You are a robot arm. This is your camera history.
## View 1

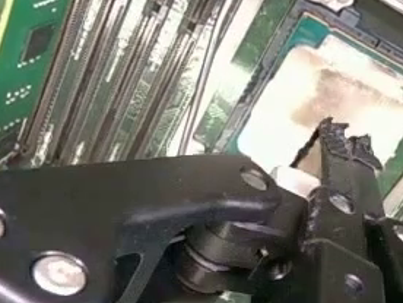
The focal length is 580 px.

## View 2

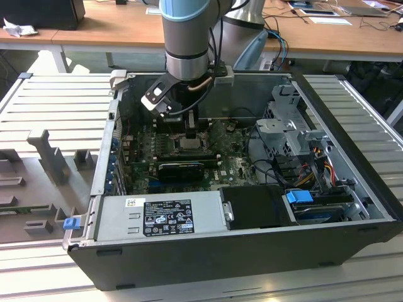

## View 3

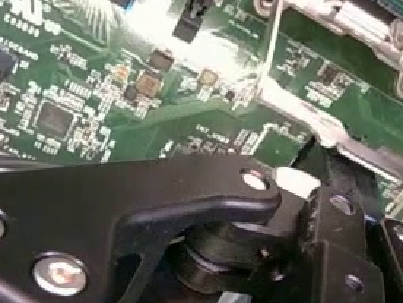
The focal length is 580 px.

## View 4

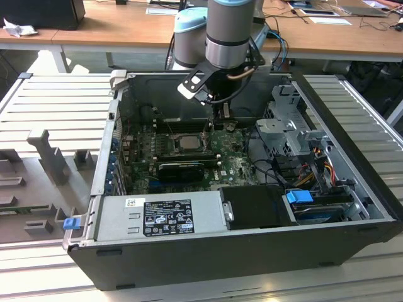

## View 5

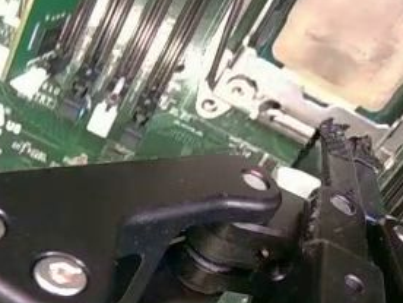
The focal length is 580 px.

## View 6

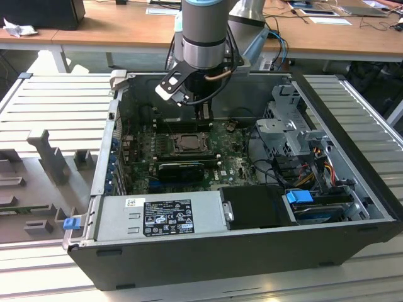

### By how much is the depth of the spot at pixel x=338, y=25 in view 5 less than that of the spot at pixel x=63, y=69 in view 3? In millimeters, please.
29 millimetres

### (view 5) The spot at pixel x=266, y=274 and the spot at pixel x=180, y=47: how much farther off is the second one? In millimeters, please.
80 millimetres

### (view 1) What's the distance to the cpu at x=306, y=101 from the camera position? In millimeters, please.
165 millimetres

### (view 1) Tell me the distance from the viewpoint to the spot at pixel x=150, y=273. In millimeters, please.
101 millimetres

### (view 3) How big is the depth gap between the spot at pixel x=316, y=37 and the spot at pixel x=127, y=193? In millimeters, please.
95 millimetres

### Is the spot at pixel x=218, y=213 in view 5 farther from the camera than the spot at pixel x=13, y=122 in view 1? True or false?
false

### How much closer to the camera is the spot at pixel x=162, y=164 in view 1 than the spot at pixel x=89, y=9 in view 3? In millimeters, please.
88 millimetres

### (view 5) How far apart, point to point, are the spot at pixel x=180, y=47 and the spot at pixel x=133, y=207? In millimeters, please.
110 millimetres

